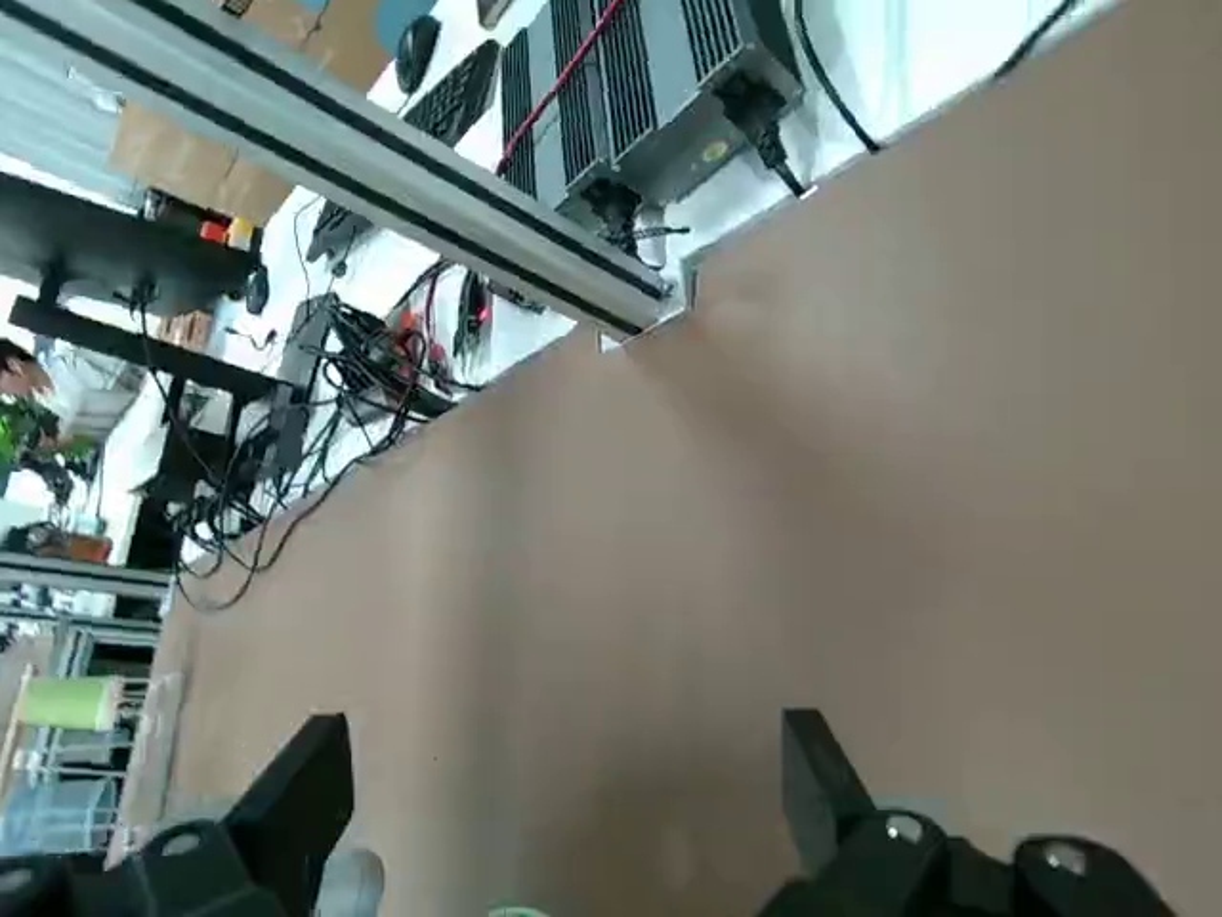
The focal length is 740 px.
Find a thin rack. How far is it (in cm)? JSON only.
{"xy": [132, 763], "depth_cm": 108.9}
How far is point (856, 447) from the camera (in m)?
0.358
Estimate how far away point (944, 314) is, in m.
0.343
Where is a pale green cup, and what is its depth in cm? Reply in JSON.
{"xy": [69, 703], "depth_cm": 99.5}
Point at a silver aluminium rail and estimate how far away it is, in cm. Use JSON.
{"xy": [363, 165], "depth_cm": 33.7}
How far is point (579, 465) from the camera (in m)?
0.517
